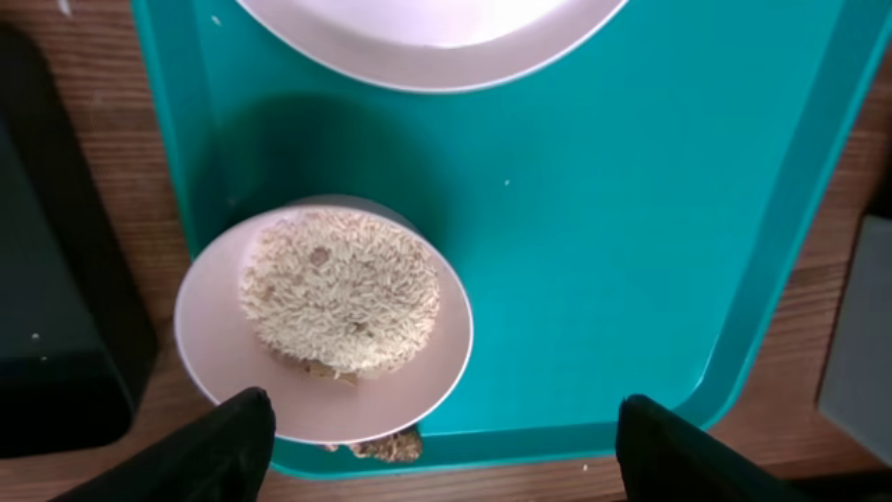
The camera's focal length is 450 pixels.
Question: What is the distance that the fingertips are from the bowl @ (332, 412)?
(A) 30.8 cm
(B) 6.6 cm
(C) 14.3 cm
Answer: (C)

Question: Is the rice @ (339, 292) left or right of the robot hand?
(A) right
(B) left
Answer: (B)

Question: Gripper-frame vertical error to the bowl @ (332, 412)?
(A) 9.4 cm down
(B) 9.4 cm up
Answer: (A)

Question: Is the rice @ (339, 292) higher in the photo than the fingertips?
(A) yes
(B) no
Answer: (A)

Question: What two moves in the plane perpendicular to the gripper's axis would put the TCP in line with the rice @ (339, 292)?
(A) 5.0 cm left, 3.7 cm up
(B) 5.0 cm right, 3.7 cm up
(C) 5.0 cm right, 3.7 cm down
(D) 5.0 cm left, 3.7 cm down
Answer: (D)

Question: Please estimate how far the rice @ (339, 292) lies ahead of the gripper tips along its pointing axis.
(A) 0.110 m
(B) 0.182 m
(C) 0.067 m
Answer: (A)

